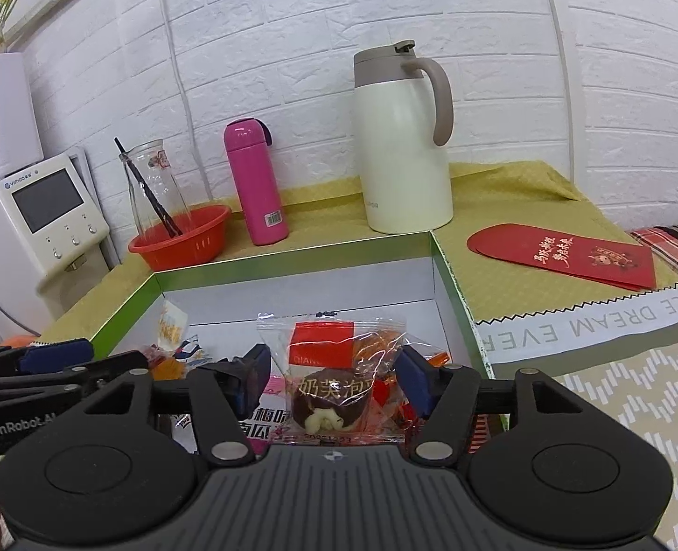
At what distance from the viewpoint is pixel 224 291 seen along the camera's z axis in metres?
0.324

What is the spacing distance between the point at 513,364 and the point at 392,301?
0.127m

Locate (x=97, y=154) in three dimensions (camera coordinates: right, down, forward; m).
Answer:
(-0.520, -0.256, 0.585)

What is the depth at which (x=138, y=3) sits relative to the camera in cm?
42.7

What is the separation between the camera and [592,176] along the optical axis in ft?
1.618

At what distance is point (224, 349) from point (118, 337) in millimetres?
100

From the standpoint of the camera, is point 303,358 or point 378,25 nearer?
point 303,358

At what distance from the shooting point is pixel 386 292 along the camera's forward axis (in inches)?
12.23

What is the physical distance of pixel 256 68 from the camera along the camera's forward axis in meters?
0.491

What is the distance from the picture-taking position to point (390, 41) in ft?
1.475

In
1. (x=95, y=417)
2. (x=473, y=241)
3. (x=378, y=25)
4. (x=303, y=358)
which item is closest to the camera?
(x=95, y=417)

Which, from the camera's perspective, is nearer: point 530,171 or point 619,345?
point 619,345

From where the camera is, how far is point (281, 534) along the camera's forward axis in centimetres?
3.9

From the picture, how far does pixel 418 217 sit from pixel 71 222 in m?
0.655

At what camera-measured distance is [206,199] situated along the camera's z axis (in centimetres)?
61.5

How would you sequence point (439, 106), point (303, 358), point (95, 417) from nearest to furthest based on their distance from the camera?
point (95, 417), point (303, 358), point (439, 106)

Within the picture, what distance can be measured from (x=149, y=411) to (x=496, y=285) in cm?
31.6

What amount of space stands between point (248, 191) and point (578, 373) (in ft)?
1.570

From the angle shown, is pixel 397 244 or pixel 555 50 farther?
pixel 555 50

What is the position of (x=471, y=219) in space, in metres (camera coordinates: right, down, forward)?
(0.190, -0.079, 0.468)

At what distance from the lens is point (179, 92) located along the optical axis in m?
0.517

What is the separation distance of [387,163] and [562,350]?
31.8 cm

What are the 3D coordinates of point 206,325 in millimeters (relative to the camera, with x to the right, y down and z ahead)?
(-140, 54, 347)
